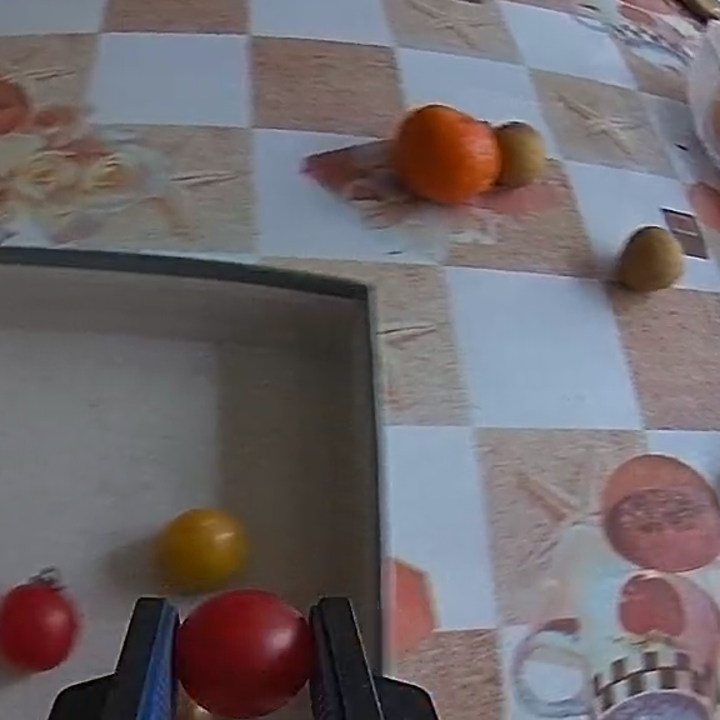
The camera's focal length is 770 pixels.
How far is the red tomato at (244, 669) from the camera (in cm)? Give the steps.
Actual size ≈ 2.0 cm
Edge pixels: (244, 589), (244, 718)
Size in the image = 718 − 589 = 129 px
Distance from the camera = focal length × actual size / size in the image = 770 × 2.0 / 129 = 11.9 cm
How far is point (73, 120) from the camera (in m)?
0.281
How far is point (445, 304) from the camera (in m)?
0.256
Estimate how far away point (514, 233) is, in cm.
27.4
